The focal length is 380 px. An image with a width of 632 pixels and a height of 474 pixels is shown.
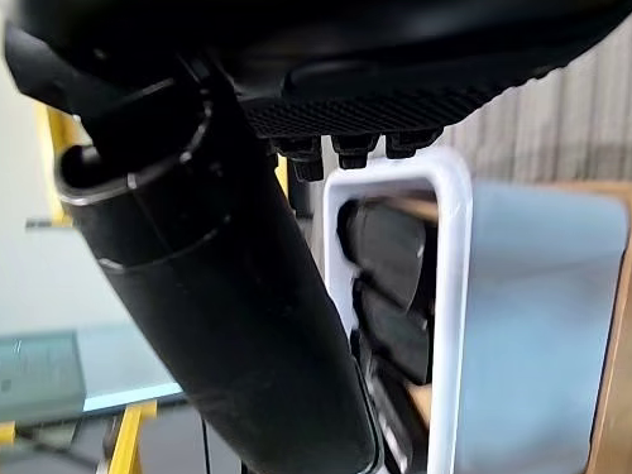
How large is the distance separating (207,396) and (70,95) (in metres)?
0.05

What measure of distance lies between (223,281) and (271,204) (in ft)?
0.04

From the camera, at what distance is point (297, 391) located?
60 millimetres

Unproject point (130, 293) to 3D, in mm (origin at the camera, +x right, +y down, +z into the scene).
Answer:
(-27, 8, 55)

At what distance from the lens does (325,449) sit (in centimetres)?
6.6

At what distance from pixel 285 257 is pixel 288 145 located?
7.1 centimetres

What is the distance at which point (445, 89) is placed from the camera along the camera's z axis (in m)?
0.07

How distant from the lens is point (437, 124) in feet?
0.29

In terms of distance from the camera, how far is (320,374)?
6.2cm

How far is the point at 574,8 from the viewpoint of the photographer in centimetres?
5.1

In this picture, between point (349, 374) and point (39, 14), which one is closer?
point (39, 14)

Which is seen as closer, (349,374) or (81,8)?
(81,8)

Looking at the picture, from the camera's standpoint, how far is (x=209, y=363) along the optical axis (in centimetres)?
5.8

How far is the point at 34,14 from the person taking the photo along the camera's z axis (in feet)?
0.15

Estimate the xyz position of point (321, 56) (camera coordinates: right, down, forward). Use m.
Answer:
(0.001, -0.025, 0.056)

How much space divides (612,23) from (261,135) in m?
0.07

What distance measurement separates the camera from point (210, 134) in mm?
52

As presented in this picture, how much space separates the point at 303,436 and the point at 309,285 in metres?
0.03

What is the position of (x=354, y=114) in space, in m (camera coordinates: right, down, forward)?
(0.008, -0.025, 0.081)
